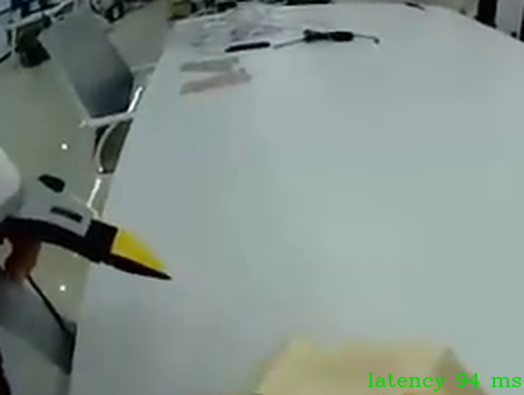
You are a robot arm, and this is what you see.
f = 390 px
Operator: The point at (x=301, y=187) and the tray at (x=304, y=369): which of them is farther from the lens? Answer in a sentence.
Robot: That would be the point at (x=301, y=187).
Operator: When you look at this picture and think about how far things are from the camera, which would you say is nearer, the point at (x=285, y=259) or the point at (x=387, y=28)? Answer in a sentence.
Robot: The point at (x=285, y=259) is closest.
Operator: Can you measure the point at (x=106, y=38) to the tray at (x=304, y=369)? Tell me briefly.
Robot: 1639 mm
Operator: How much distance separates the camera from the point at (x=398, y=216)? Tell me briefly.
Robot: Somewhere near 419 mm.
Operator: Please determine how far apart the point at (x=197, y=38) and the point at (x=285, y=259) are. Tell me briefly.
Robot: Around 961 mm, point to point.
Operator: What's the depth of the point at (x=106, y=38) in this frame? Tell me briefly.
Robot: Depth: 1499 mm.
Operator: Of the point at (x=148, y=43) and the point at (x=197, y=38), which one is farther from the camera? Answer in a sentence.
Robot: It would be the point at (x=148, y=43).
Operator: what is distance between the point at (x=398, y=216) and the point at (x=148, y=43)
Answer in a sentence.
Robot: The distance is about 4613 mm.
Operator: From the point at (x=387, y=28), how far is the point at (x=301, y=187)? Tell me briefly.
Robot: About 901 mm.
